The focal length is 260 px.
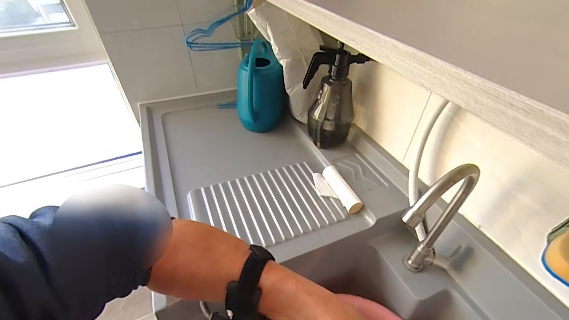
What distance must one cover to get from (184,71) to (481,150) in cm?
100.5

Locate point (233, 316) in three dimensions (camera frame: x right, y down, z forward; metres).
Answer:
(-0.056, 0.171, 0.288)

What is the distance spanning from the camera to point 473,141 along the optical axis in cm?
48.6

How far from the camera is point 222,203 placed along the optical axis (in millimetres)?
660

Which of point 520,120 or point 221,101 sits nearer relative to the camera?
point 520,120

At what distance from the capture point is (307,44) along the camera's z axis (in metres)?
0.701

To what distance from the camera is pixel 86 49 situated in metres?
0.964

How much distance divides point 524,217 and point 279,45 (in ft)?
2.101

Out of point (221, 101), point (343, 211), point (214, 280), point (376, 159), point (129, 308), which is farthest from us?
point (129, 308)

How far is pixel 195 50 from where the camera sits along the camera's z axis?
89.5cm

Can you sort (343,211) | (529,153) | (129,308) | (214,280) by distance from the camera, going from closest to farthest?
1. (214,280)
2. (529,153)
3. (343,211)
4. (129,308)

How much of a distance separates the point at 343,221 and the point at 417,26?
80.2 cm

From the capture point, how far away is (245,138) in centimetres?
85.0

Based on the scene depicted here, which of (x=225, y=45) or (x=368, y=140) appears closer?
(x=368, y=140)

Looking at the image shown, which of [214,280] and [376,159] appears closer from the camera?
[214,280]

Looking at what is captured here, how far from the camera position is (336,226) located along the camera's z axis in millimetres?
584

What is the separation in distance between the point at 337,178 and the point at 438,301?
0.335 meters

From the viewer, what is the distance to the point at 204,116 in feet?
3.170

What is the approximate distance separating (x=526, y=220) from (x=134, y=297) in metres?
1.502

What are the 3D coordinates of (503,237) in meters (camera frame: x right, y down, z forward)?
(0.399, 0.142, 0.476)

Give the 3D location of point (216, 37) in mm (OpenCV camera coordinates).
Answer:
(-231, -415, 891)

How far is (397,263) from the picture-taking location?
24.79 inches

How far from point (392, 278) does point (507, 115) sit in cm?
61.0
